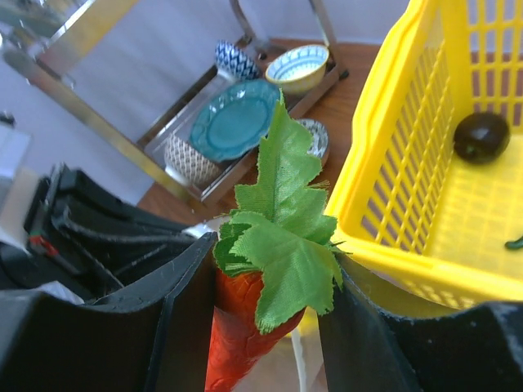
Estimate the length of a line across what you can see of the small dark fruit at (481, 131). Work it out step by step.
True size ≈ 6.5 cm
Edge pixels: (481, 112), (481, 164)
Apparent size = 164 - 112 = 52 px
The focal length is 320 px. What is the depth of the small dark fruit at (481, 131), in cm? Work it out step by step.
Distance from the camera = focal length × true size / apparent size = 320 × 6.5 / 52 = 40.0 cm
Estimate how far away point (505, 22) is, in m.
0.321
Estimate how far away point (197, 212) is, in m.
0.554
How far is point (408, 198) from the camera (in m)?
0.337
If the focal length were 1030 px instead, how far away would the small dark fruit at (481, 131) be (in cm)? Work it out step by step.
Distance from the camera = focal length × true size / apparent size = 1030 × 6.5 / 52 = 128.8 cm
